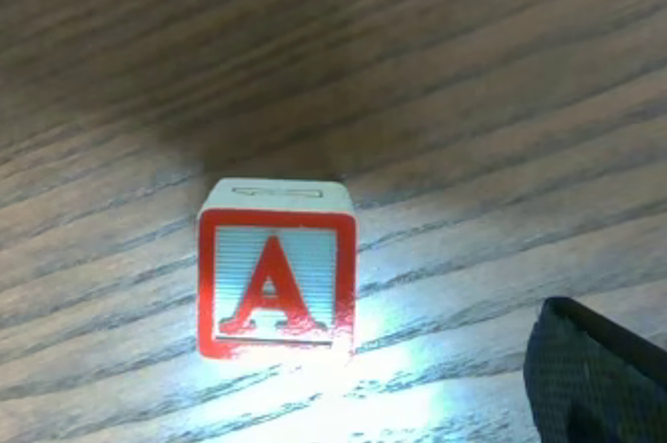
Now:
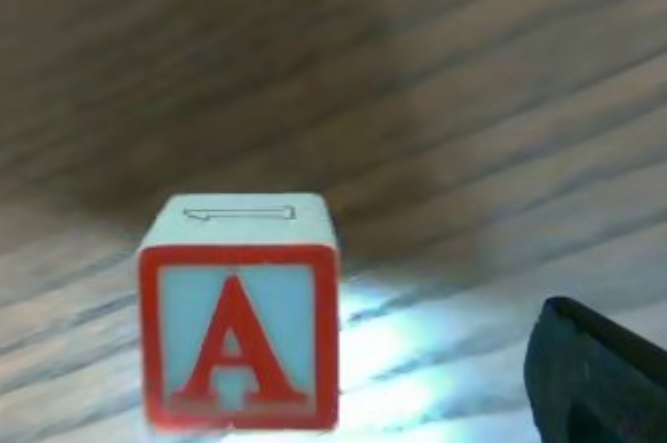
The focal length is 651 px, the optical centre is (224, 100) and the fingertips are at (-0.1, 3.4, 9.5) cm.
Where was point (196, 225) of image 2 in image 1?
[244, 197]
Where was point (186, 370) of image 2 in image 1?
[232, 311]
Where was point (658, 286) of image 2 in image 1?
[626, 274]
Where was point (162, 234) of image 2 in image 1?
[216, 202]
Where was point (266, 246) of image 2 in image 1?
[301, 213]
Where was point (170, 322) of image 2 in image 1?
[221, 272]
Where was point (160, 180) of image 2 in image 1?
[211, 166]
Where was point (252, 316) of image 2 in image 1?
[287, 267]
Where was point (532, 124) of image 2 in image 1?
[520, 133]
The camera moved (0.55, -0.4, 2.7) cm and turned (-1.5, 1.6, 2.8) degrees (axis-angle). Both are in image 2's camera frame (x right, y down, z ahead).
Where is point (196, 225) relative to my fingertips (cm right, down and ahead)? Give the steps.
Same point in image 1: (244, 197)
Lens distortion: small
Without the rotation = (244, 197) rotated by (1.5, -1.6, -2.8) degrees = (230, 179)
Parallax in y = 179 - 225 = -46 px
Pixels from centre = 179 - 100 = 79 px
Depth = (focal length × move down - pixels from centre × move ahead) / parallax = (651 × (-0.4) - 79 × 2.7) / (-46) = (-260.4 - 213.3) / (-46) = -473.7 / (-46) = 10.3 cm
Right of the camera = (x - centre x) × depth / focal length = (196 - 224) × 10.3 / 651 = -0.4 cm
Down from the camera = (y - centre y) × depth / focal length = (225 - 100) × 10.3 / 651 = 2.0 cm
From the fingertips = (right, down, depth) - fingertips = (-0.4, 2.0, 10.3) - (-0.1, 3.4, 9.5) = (-0.3, -1.4, 0.8) cm
Would closing now pinch that exact spot? maybe
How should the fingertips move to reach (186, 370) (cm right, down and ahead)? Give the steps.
Same point in image 1: (232, 311)
Lens distortion: small
Without the rotation = (232, 311) rotated by (1.5, -1.6, -2.8) degrees = (224, 292)
Parallax in y = 292 - 370 = -78 px
Pixels from centre = 292 - 100 = 192 px
Depth = (focal length × move down - pixels from centre × move ahead) / parallax = (651 × (-0.4) - 192 × 2.7) / (-78) = (-260.4 - 518.4) / (-78) = -778.8 / (-78) = 10.0 cm
Right of the camera = (x - centre x) × depth / focal length = (186 - 224) × 10.0 / 651 = -0.6 cm
Down from the camera = (y - centre y) × depth / focal length = (370 - 100) × 10.0 / 651 = 4.1 cm
From the fingertips = (right, down, depth) - fingertips = (-0.6, 4.1, 10.0) - (-0.1, 3.4, 9.5) = (-0.5, 0.7, 0.5) cm
Would closing now pinch that exact spot? yes
